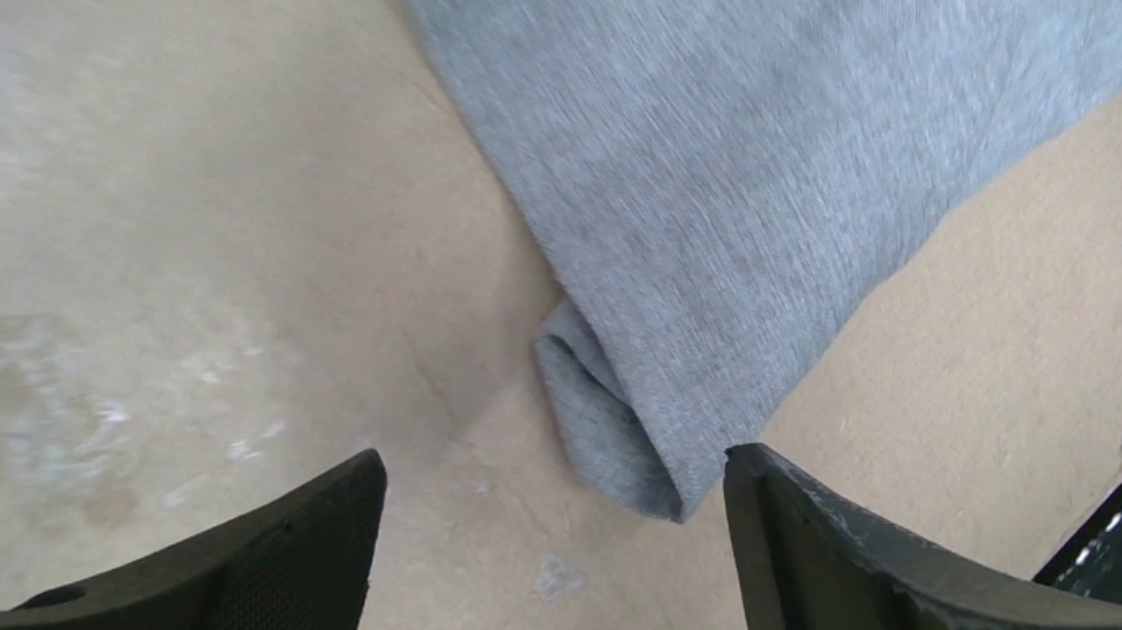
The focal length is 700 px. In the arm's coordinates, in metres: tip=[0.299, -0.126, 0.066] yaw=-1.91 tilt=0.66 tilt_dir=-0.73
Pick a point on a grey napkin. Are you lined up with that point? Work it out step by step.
Grey napkin: pixel (740, 110)
Where the gripper would land if it went straight down: (516, 385)
Error right in the picture ≈ 0.057 m
Error up in the picture ≈ 0.078 m
Picture right, in the arm's axes = (cos(yaw), sin(yaw)) = (cos(-1.91), sin(-1.91)) = (-0.333, -0.943)
Picture up, in the arm's axes = (-sin(yaw), cos(yaw)) = (0.943, -0.333)
Move = error right × picture right + error up × picture up = 0.057 × (-0.333, -0.943) + 0.078 × (0.943, -0.333) = (0.055, -0.080) m
Goal = tip + move = (0.299, -0.126) + (0.055, -0.080) = (0.354, -0.206) m
Distance to move = √(0.055² + (-0.080)²) = 0.097 m
Lined up (within 0.02 m)? 0.097 ≥ 0.02, so no
